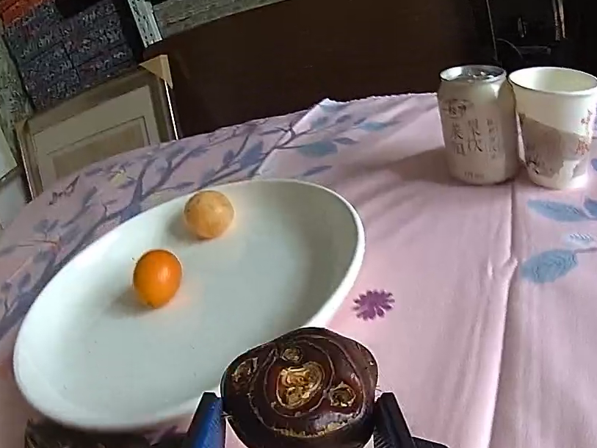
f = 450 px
Counting pixel rows from the top of the image, which of the orange near x=156, y=272 or the paper cup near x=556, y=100 has the higher row index?
the orange
Which direction should the paper cup be nudged, left or right, to bring it sideways toward the orange near x=156, y=272 in the picture?
left
With columns numbered from the right edge, is the column shift that would bring the white plate near x=99, y=359 to the centre positive or negative?
negative
If you kept only the pixel columns with index below width / 2, would the paper cup still be visible?
no
